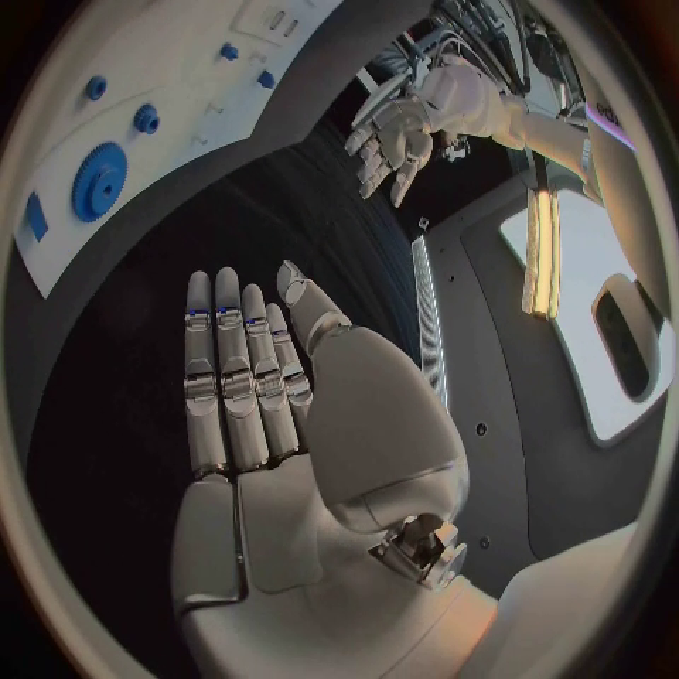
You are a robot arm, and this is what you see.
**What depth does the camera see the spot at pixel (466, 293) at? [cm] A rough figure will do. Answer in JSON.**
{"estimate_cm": 171}

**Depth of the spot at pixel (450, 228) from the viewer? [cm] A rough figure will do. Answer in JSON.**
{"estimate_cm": 237}

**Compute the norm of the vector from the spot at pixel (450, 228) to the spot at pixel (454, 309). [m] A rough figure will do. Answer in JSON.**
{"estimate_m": 1.34}

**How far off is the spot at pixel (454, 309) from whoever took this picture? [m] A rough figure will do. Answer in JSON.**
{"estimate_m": 1.74}

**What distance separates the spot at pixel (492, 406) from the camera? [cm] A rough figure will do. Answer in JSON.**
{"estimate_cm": 110}

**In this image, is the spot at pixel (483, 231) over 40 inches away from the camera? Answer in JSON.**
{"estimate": true}

